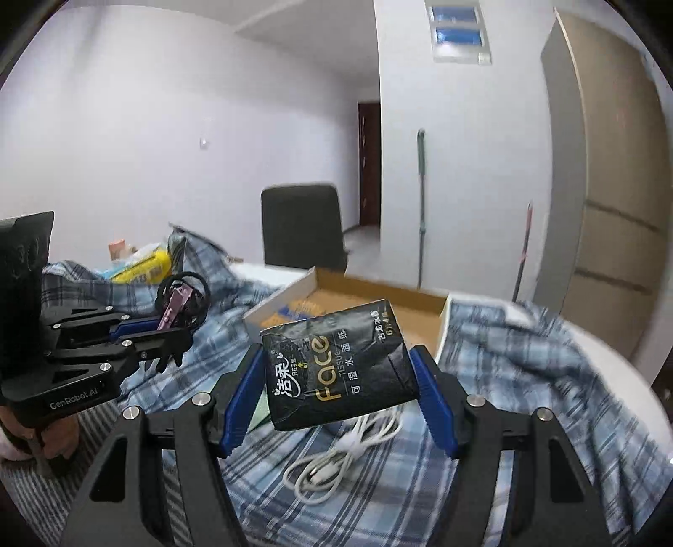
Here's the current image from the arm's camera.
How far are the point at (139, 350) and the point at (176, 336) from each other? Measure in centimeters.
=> Somewhere around 2.9 cm.
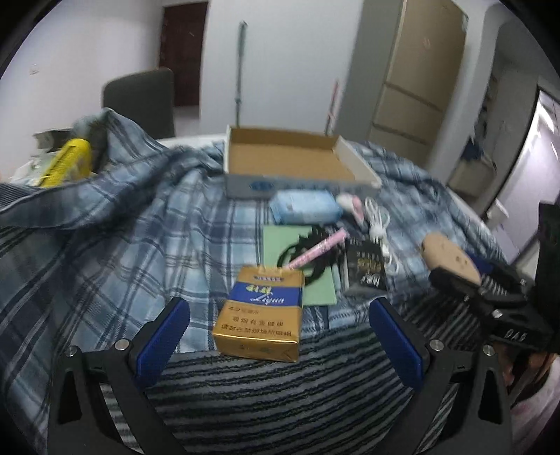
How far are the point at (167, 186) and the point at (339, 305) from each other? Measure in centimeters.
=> Somewhere around 25.3 cm.
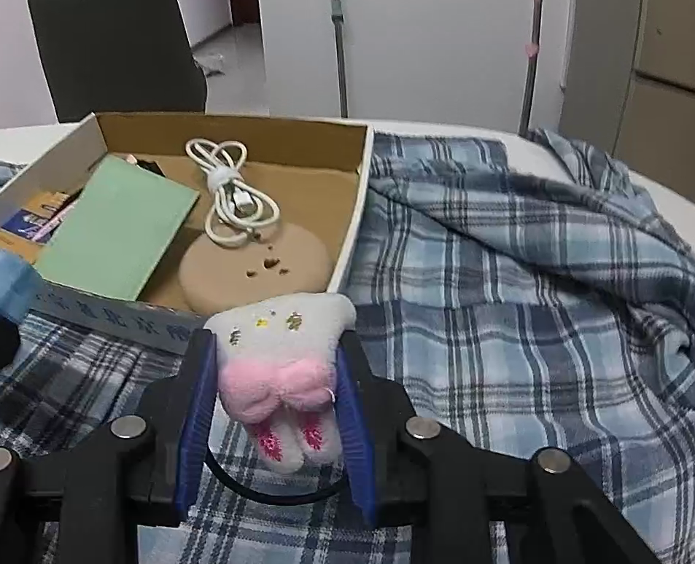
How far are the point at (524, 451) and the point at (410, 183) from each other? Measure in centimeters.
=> Somewhere around 20.1 cm.
